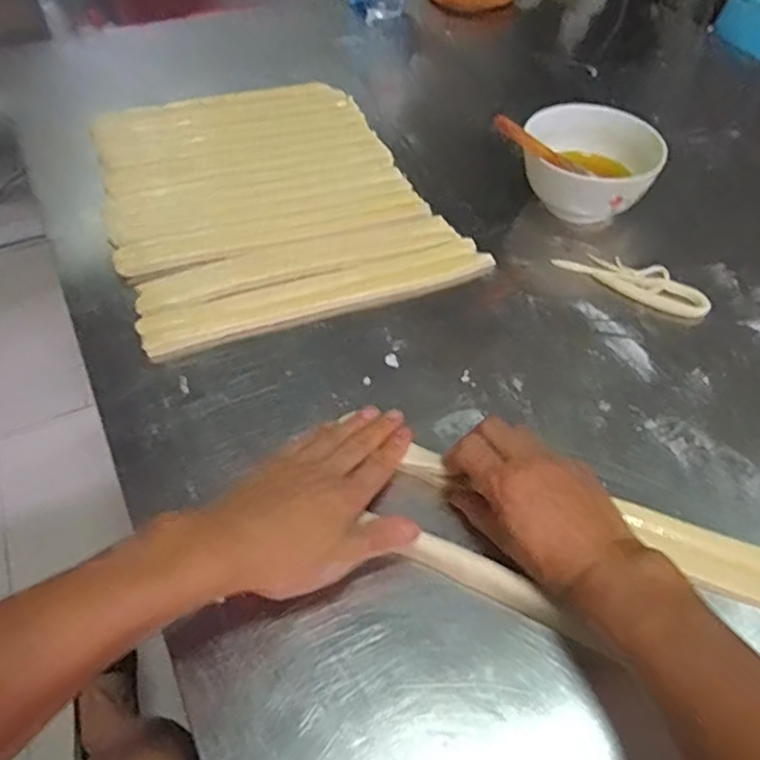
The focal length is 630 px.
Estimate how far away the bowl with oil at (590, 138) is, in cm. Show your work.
Endpoints: (523, 159), (668, 159)
Physical span ≈ 15.9 cm
Span in the image = 668 − 523 = 145 px
Distance = focal length × physical span / span in the image = 630 × 15.9 / 145 = 69.1 cm
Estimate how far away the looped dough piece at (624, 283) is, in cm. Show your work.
Endpoints: (558, 259), (702, 319)
Physical span ≈ 15.9 cm
Span in the image = √((702 − 558)² + (319 − 259)²) = 156 px
Distance = focal length × physical span / span in the image = 630 × 15.9 / 156 = 64.2 cm
